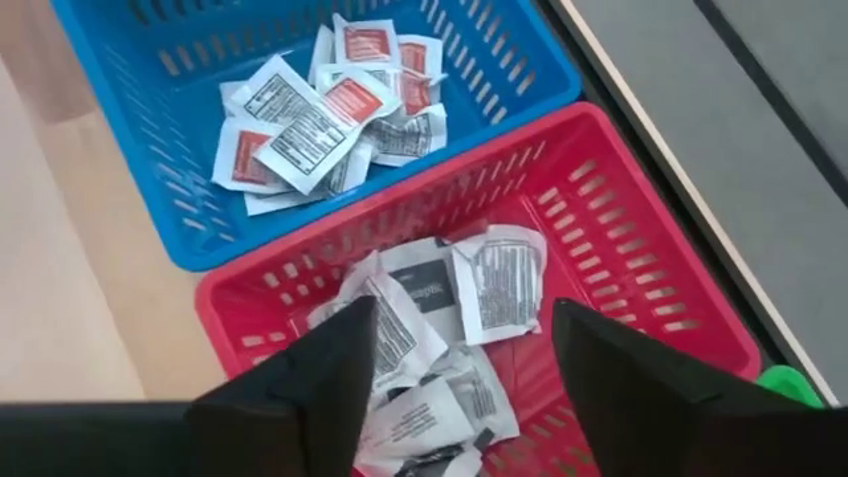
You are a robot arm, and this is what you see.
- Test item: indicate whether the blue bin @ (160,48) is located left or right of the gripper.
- Left.
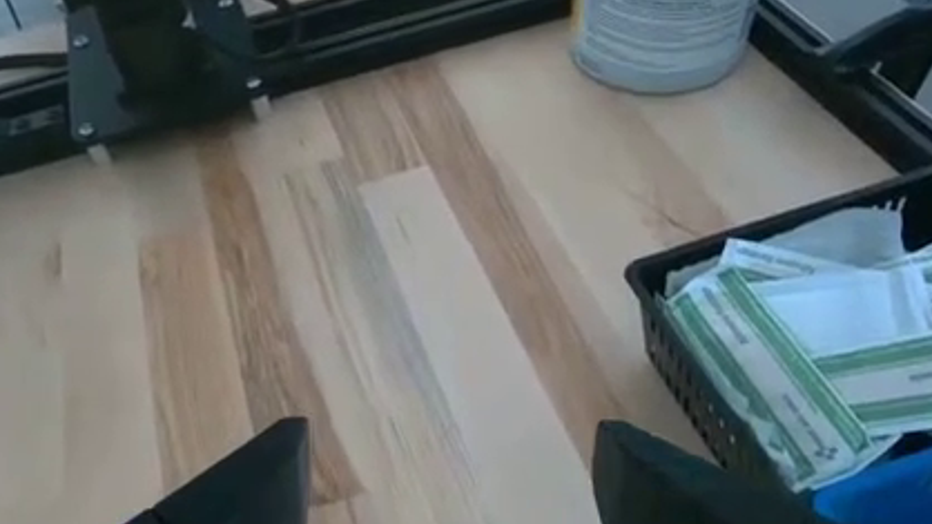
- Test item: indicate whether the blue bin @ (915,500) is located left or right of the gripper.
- Right.
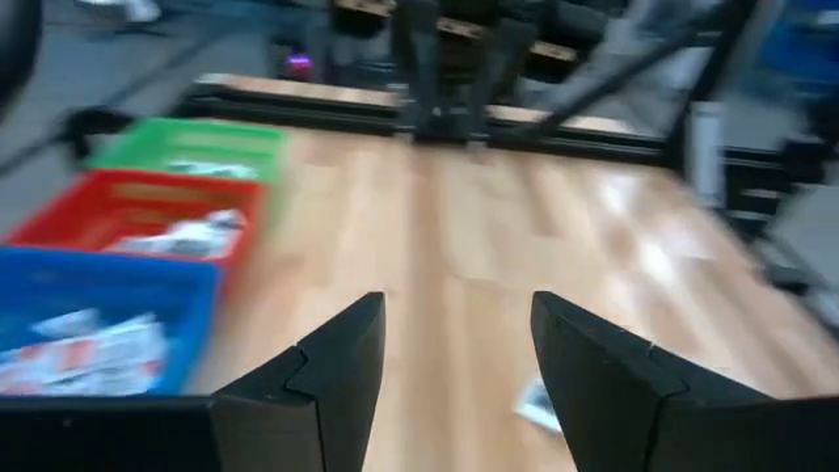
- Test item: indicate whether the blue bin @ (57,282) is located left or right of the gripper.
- Left.
